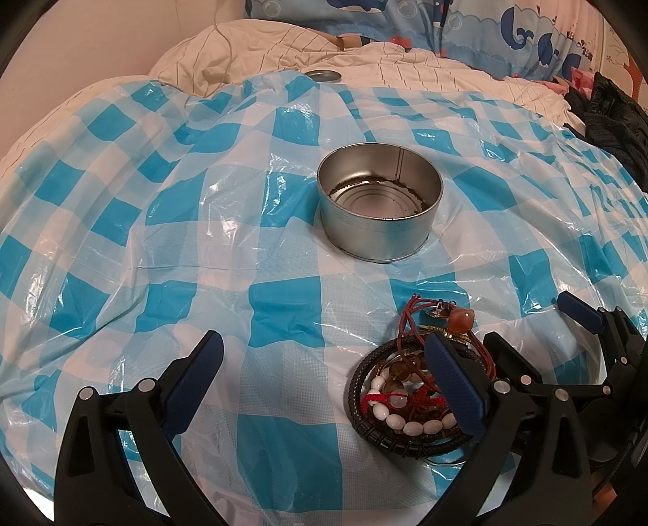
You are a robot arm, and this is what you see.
Where along the depth axis is the point at 461,317, counting from the camera? (in cm) Number only.

13.6

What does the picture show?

Black gripper jaws reach over a checked sheet holding a pile of bracelets and an open round tin.

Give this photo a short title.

Tin and bracelets on checked sheet

How far from the camera would you say the blue-and-white checked plastic sheet at 194,227 is? (in cm) Number only.

18.7

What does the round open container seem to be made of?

Silvery metal

depth of the point at 283,52
(in cm) Number only.

59.4

Find how much deeper the point at 322,75 is than the surface at 455,129 in this image. (in cm) Number only.

22.3

